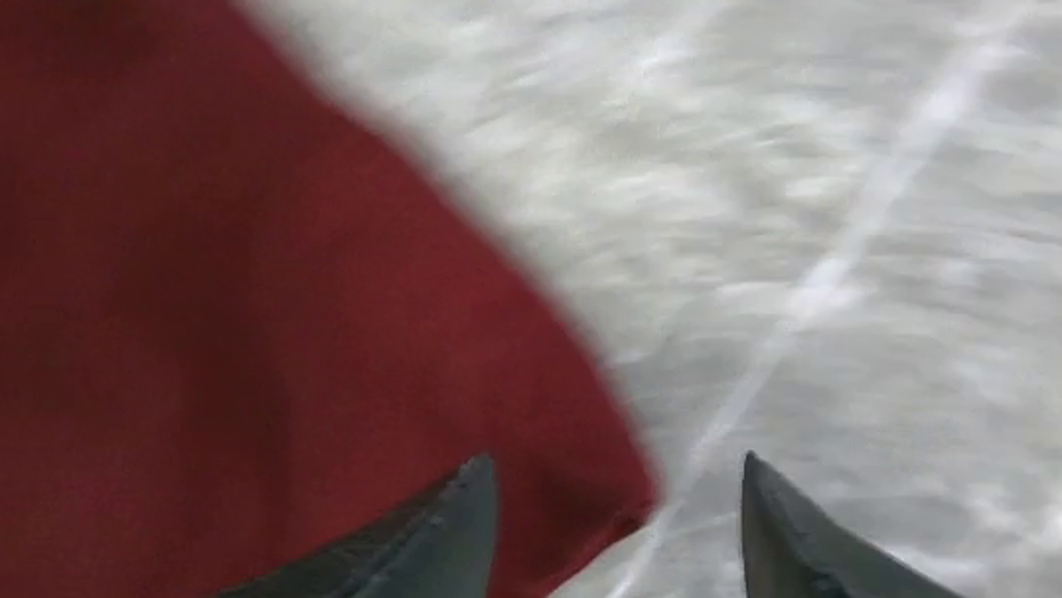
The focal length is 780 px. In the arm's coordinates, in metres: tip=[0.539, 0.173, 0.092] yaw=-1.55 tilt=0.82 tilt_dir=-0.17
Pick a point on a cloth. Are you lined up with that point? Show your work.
Cloth: pixel (261, 336)
Where the gripper would land, going straight down: (577, 429)
Gap right in the image ≈ -0.080 m
Gap up in the image ≈ 0.027 m
Image right, in the arm's axes = (cos(yaw), sin(yaw)) = (cos(-1.55), sin(-1.55)) = (0.021, -1.000)
Image up, in the arm's axes = (-sin(yaw), cos(yaw)) = (1.000, 0.021)
Move = gap right * image right + gap up * image up = -0.080 * (0.021, -1.000) + 0.027 * (1.000, 0.021) = (0.025, 0.081) m
Target = tip + move = (0.539, 0.173) + (0.025, 0.081) = (0.564, 0.254) m
Length of the move = sqrt(0.025^2 + 0.081^2) = 0.085 m
Lined up (within 0.02 m)? 0.085 >= 0.02, so no
